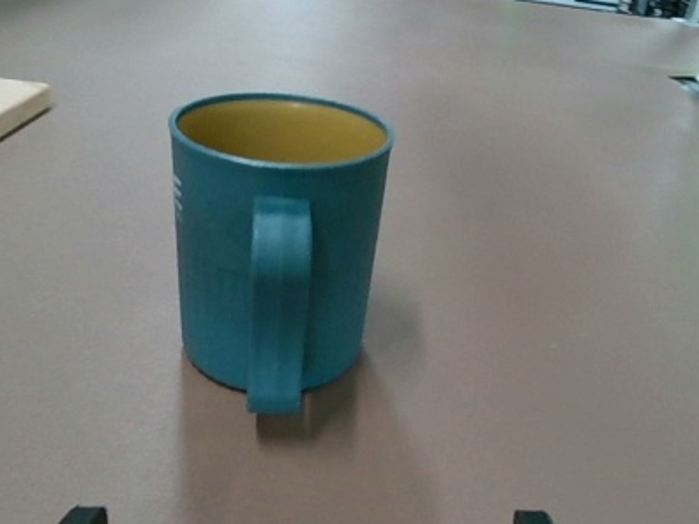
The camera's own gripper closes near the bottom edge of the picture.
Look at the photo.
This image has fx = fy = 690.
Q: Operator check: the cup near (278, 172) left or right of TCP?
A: left
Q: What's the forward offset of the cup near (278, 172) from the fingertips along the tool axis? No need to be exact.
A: approximately 6 centimetres
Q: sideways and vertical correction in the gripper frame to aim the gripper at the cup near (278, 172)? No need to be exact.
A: left by 1 centimetre; up by 9 centimetres
